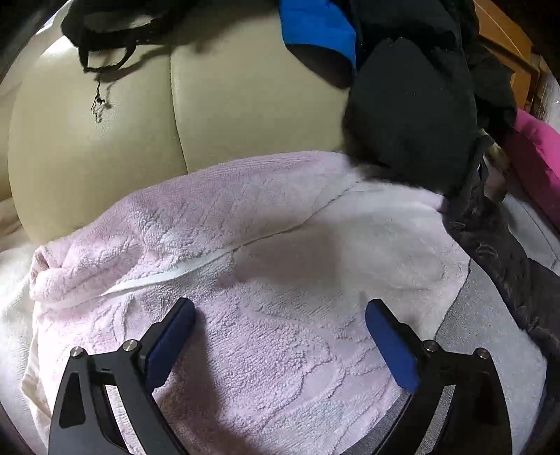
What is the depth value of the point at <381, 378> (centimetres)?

9.5 centimetres

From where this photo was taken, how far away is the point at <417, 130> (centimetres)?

15.2 centimetres

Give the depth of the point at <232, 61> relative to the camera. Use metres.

0.137 metres

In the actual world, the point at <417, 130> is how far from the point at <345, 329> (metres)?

0.185 metres

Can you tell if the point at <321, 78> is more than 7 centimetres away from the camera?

Yes

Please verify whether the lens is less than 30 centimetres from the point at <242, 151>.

Yes

